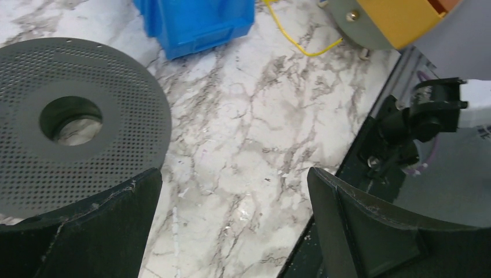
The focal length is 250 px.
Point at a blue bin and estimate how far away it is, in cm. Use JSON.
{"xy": [181, 19], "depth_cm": 41.6}
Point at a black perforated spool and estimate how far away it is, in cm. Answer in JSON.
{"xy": [55, 69], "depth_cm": 26.4}
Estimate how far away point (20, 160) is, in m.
0.229
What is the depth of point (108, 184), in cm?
25.0
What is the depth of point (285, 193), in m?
0.395
